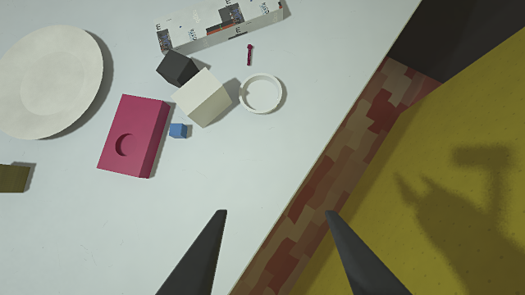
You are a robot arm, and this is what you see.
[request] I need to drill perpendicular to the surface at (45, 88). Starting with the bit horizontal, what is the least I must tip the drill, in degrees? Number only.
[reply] 90
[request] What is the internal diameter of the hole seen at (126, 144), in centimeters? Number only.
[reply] 3.4
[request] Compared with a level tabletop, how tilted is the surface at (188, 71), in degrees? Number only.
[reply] 89
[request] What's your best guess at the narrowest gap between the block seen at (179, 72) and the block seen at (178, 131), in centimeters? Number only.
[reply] 5.6
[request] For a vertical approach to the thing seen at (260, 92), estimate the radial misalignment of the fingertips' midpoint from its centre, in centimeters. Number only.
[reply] 15.9
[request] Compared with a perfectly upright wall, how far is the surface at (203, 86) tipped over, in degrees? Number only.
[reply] 90
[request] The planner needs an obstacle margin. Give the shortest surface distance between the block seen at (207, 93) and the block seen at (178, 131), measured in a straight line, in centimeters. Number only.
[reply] 1.6
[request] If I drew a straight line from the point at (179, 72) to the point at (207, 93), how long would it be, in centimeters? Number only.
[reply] 6.8
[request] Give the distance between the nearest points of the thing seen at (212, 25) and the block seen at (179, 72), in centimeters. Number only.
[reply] 1.1
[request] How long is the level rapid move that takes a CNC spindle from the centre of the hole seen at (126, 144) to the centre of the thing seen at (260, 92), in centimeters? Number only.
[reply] 20.6
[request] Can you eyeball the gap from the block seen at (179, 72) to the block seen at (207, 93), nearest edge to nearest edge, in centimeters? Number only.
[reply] 2.5
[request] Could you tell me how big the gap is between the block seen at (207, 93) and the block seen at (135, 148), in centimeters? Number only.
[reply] 3.1
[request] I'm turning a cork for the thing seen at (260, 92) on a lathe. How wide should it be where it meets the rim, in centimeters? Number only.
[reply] 5.6
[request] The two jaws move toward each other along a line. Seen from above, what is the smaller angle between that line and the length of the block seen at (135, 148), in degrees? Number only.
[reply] 79
